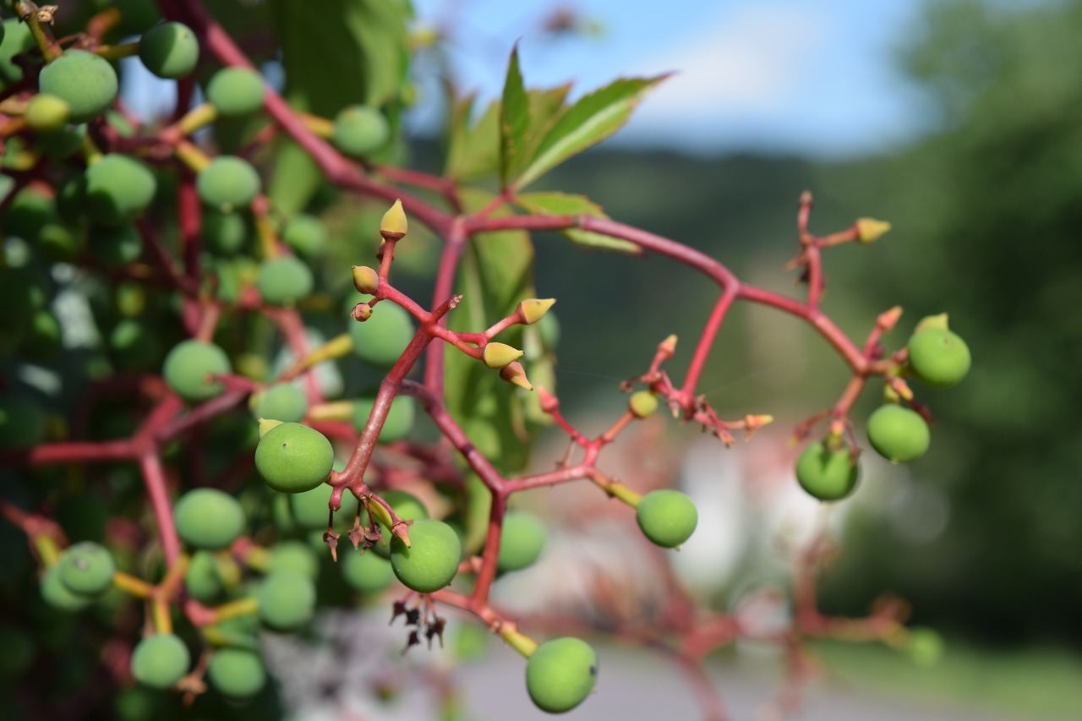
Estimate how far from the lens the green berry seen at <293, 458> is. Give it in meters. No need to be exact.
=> Estimated at 0.14 meters.
